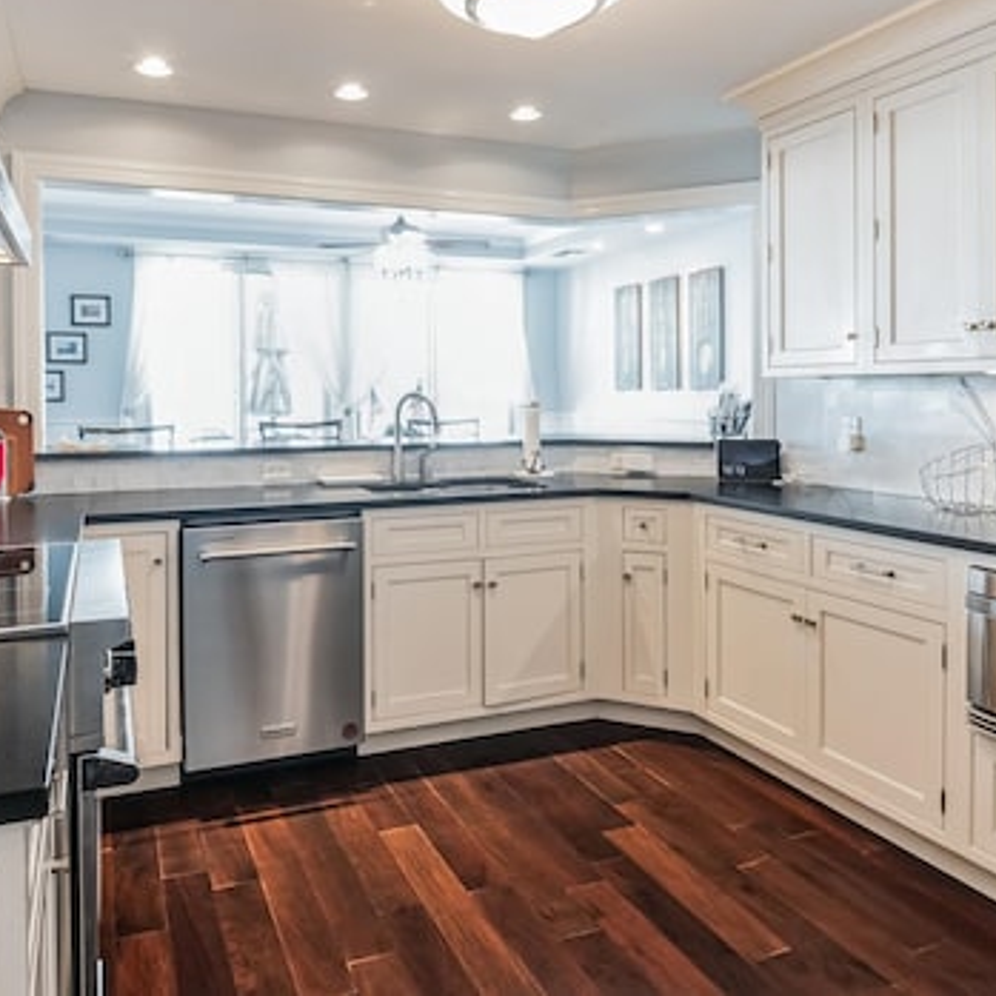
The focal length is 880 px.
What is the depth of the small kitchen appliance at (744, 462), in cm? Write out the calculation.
Endpoints: (715, 462), (782, 462)
Real size ≈ 26.4 cm
Size in the image = 782 - 715 = 67 px
Depth = focal length × real size / size in the image = 880 × 26.4 / 67 = 346.7 cm
